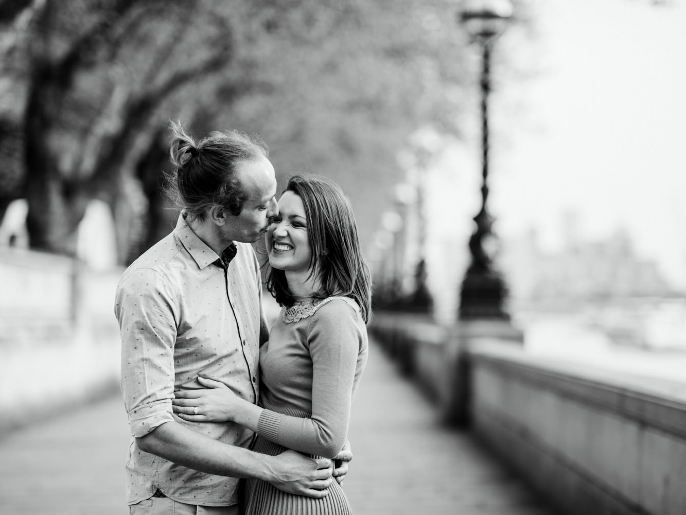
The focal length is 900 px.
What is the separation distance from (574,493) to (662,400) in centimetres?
192

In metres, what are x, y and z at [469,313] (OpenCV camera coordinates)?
(1.74, 0.77, 12.37)

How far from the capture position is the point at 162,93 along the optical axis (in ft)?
60.1

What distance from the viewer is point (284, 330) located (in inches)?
113

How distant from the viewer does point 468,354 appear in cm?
1197

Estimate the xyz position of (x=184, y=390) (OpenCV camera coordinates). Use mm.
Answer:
(-476, 400, 2714)

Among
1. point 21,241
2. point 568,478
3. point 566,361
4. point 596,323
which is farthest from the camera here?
point 596,323

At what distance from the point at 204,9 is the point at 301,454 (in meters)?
12.7

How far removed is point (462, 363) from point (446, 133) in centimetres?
1489

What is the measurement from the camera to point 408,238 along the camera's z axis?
39066mm

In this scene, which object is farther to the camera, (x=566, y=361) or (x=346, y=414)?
(x=566, y=361)

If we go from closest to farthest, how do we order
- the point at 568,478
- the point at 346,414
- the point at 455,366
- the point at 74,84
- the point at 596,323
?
the point at 346,414
the point at 568,478
the point at 455,366
the point at 74,84
the point at 596,323

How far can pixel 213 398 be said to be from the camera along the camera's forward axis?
8.86 ft

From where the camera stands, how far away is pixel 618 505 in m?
5.38

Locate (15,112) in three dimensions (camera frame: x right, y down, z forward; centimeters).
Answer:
(-918, -406, 2538)

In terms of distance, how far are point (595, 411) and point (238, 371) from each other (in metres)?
3.75

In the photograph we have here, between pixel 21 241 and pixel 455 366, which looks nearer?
pixel 455 366

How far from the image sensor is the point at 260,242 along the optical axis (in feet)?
10.2

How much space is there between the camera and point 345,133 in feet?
88.5

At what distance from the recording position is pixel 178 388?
8.94ft

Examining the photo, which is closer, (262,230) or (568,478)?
(262,230)

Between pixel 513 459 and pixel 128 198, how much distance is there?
16186 millimetres

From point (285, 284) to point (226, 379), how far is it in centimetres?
39
